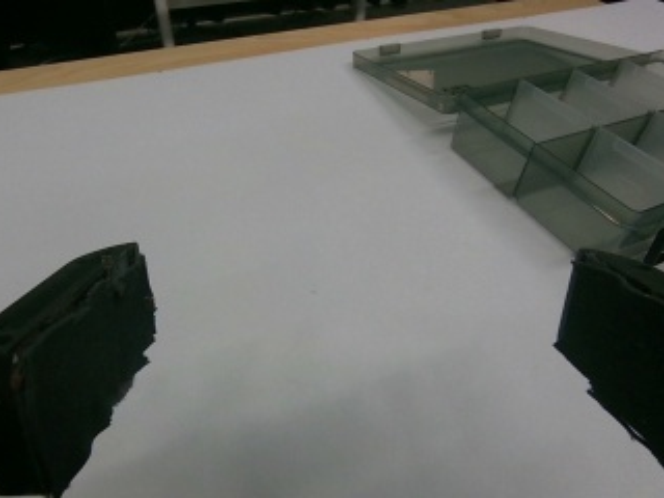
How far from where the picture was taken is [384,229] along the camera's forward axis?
254 mm

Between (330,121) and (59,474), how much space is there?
0.983ft

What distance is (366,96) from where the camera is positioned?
1.184 feet

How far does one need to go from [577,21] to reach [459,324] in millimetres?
460

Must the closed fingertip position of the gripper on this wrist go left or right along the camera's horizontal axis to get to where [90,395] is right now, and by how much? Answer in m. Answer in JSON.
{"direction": "left", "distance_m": 0.043}

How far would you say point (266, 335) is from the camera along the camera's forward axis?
20.2 centimetres

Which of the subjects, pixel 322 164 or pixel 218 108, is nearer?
pixel 322 164

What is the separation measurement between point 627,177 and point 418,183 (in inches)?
4.50

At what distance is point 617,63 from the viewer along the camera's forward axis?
338 mm

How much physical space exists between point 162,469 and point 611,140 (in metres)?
0.279

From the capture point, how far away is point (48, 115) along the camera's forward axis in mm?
318

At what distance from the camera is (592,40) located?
1.532 ft

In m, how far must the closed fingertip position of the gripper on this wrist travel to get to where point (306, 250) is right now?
0.127

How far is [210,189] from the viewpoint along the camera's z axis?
0.269 meters

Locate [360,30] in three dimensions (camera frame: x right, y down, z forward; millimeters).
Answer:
(31, -248, 510)

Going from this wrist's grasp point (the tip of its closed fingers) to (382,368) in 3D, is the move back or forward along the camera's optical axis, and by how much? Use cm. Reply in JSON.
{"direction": "forward", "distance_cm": 8.0}

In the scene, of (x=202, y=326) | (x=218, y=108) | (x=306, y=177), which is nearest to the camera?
(x=202, y=326)

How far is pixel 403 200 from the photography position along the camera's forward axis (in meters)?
0.273

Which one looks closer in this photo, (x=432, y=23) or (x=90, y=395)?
(x=90, y=395)

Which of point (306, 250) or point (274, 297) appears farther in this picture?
point (306, 250)

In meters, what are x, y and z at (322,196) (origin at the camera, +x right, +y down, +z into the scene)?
(-0.006, -0.032, 0.271)

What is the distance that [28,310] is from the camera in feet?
0.213

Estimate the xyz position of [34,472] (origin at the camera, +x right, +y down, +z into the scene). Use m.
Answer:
(-0.041, 0.030, 0.059)

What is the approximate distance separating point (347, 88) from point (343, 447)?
11.28 inches

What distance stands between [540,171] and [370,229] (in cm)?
9.8

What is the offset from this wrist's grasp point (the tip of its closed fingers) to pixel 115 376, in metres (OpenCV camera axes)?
(-0.042, 0.015, -0.037)

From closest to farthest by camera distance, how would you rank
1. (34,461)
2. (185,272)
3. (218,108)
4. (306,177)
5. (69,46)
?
1. (34,461)
2. (185,272)
3. (306,177)
4. (218,108)
5. (69,46)
